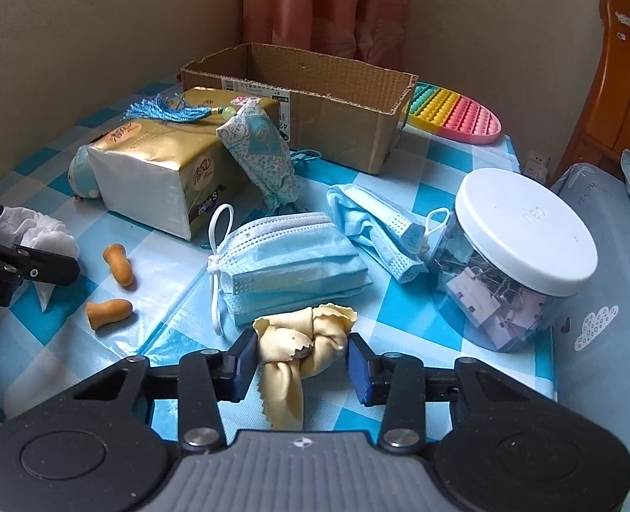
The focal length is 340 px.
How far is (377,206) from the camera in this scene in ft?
0.68

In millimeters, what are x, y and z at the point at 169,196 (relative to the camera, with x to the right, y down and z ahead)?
(-91, -37, 197)

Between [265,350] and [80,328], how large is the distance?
126 millimetres

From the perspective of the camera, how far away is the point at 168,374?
0.09 metres

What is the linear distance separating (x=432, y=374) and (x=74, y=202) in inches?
11.86

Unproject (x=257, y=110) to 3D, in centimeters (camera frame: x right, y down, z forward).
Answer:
(-4.0, -10.3, 22.3)

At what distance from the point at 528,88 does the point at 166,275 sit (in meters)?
1.20

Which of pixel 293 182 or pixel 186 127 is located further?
pixel 293 182

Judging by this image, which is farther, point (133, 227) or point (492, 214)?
point (133, 227)

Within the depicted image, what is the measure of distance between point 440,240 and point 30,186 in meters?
0.39

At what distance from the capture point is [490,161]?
36.9 cm

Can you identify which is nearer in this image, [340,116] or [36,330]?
[36,330]

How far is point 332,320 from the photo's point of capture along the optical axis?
0.450 ft

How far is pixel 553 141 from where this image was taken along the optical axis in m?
0.94

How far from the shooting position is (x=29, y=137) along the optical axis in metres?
0.29

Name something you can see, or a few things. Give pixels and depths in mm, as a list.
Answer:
- knotted yellow cloth (305, 344): 127 mm
- patterned pouch (262, 148): 219 mm
- rainbow pop toy (456, 114): 433 mm
- clip jar (519, 258): 143 mm

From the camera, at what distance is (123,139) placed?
0.664 feet

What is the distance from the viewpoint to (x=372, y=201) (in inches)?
8.34
